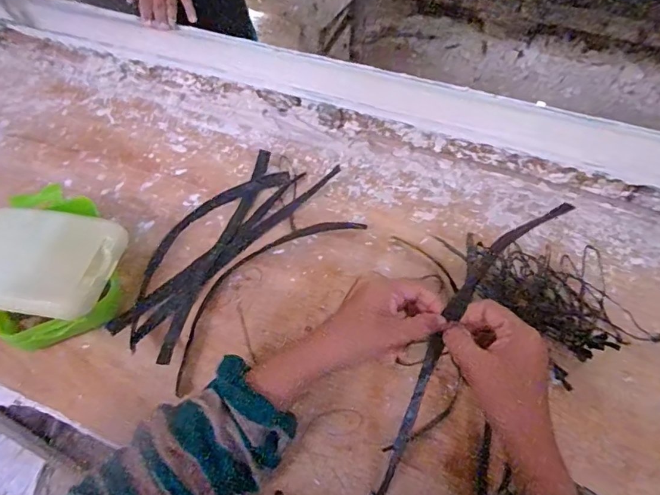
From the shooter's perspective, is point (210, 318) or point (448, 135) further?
point (448, 135)

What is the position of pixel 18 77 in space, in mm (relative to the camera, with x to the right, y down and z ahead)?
(-532, -290, 771)

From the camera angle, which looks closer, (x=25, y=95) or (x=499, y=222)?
(x=499, y=222)

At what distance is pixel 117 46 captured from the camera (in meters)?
0.718

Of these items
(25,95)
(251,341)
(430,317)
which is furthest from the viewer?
(25,95)

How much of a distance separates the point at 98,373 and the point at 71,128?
1.317ft

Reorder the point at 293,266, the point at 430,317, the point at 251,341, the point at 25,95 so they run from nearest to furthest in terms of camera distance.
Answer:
1. the point at 430,317
2. the point at 251,341
3. the point at 293,266
4. the point at 25,95

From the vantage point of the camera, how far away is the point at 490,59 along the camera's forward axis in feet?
7.260

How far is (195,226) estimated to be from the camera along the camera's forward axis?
572mm

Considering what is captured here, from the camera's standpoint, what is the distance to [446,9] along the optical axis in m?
2.189

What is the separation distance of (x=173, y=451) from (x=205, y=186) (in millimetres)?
346

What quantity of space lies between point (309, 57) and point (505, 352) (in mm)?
537

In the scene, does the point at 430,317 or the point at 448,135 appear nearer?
the point at 430,317

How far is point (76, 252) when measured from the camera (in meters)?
0.464

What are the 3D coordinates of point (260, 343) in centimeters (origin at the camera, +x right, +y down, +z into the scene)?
(-7.2, 9.8, 48.4)

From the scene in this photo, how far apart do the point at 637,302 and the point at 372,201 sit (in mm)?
307

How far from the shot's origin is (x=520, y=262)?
1.727 ft

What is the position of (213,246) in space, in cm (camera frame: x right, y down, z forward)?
(-14.0, -0.2, 55.8)

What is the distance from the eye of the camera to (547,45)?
214.7 cm

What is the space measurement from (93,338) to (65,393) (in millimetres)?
57

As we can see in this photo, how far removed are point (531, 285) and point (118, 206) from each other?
49.6 centimetres

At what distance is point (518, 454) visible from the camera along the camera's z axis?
1.200ft

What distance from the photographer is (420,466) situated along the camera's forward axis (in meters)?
0.422
